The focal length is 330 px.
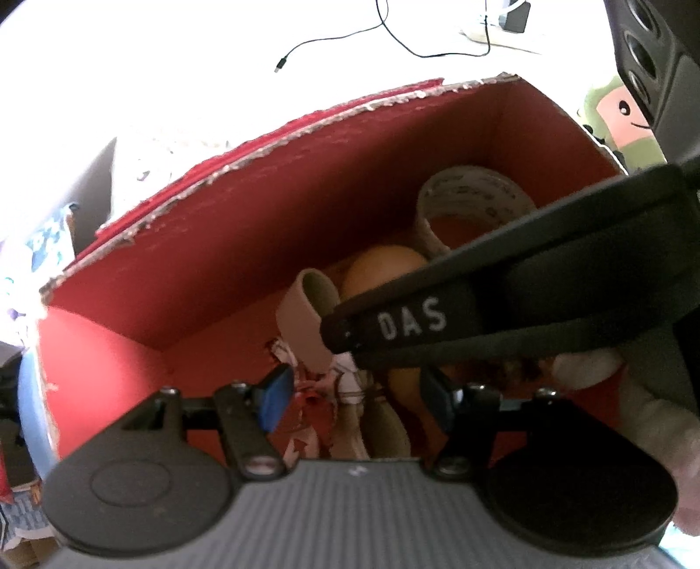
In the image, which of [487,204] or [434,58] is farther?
[434,58]

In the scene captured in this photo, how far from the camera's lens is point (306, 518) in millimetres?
46

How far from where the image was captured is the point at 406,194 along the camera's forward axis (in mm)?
211

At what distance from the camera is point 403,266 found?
0.184m

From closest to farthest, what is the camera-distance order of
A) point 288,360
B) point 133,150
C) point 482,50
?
point 288,360 < point 133,150 < point 482,50

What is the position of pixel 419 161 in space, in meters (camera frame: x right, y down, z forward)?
(0.036, -0.079, 0.185)

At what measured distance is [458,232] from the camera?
24.7 cm

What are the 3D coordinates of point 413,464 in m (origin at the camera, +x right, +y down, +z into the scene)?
(0.011, 0.036, 0.060)

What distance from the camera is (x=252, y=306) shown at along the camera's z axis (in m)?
0.232

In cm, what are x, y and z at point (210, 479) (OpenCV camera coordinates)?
(-3.0, 3.7, 5.2)

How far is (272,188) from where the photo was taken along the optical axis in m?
0.146

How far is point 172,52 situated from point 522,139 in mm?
464

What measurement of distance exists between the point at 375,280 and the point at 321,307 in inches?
1.50

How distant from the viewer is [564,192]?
0.536ft

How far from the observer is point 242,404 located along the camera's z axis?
89 mm

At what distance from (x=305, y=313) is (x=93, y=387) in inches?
5.07

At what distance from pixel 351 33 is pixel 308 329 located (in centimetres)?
49.4

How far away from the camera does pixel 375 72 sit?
352 mm

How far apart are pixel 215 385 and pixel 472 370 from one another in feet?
0.577

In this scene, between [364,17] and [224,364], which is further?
[364,17]

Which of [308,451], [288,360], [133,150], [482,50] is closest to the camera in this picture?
[308,451]

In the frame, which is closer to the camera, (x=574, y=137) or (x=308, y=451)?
(x=574, y=137)

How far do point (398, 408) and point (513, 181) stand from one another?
6.75 inches
